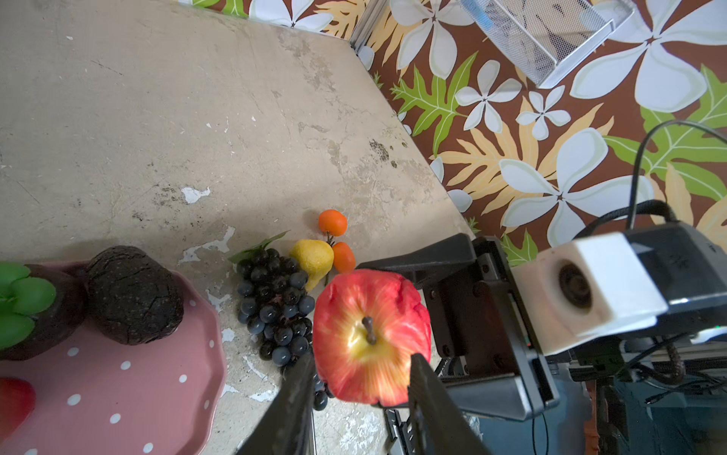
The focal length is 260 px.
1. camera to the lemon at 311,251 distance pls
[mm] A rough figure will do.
311
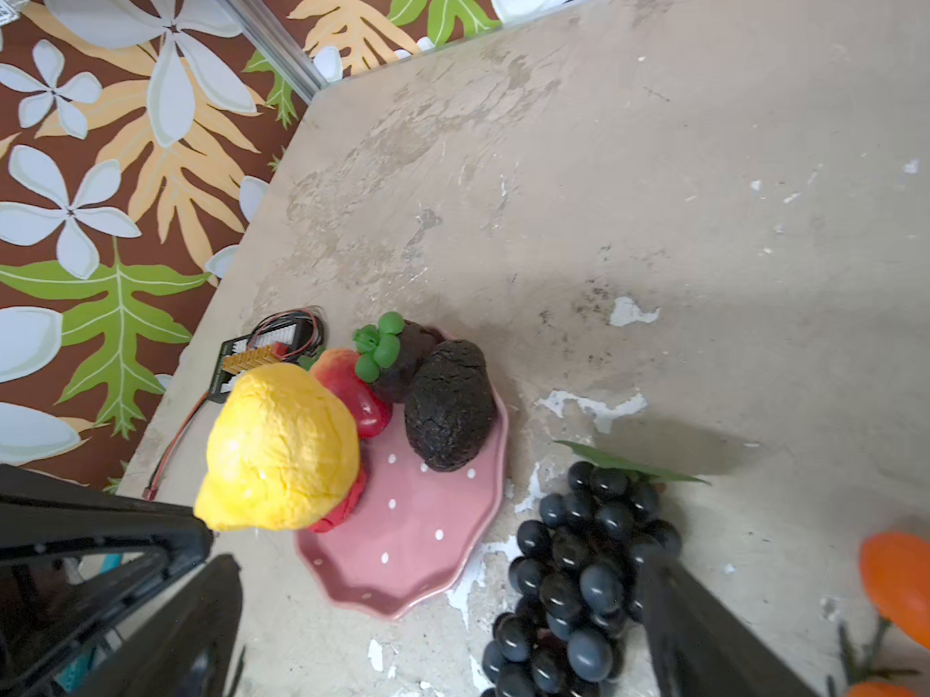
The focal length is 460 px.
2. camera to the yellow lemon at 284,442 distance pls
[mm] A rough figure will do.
147
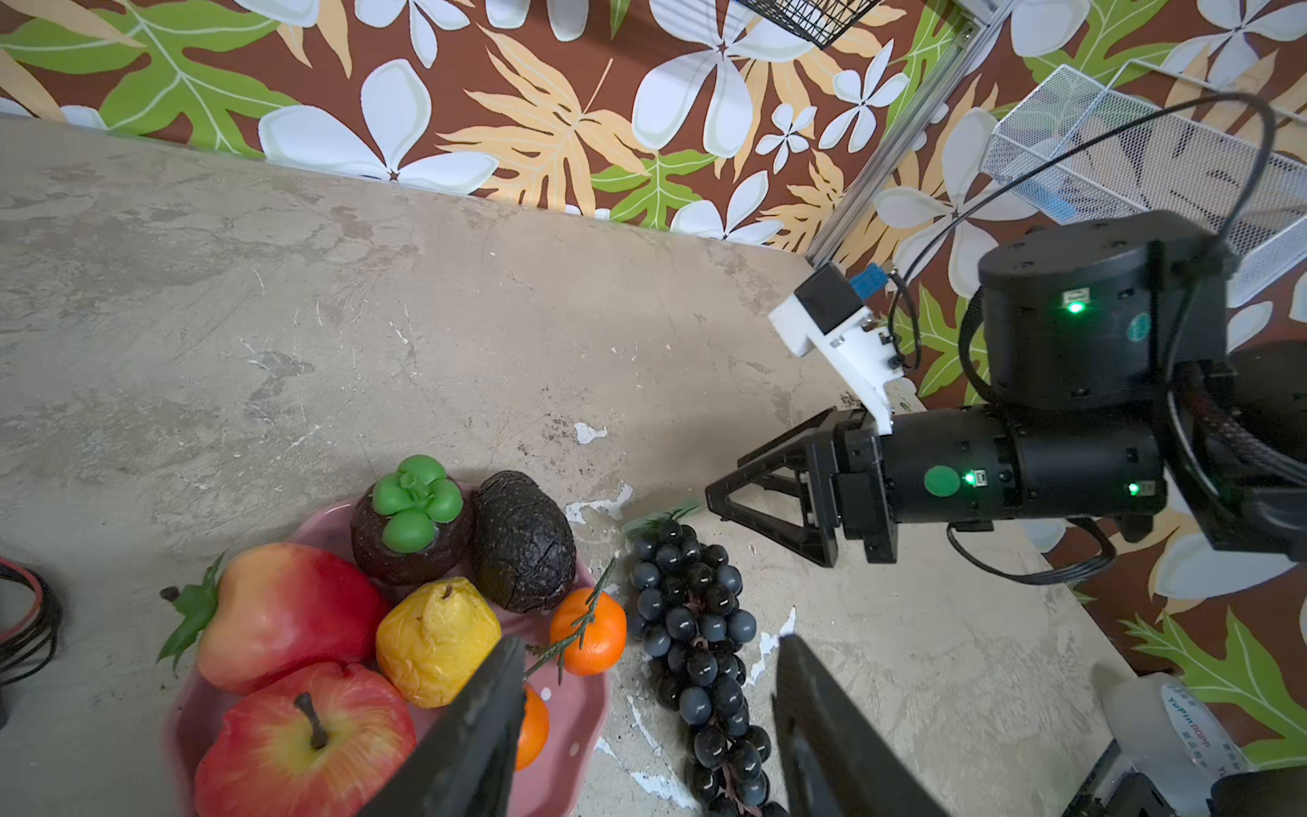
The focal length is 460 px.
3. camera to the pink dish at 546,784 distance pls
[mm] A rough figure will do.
235
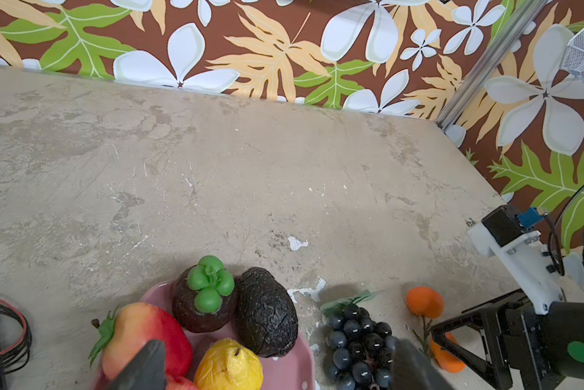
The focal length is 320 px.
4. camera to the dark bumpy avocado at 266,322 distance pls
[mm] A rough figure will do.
292
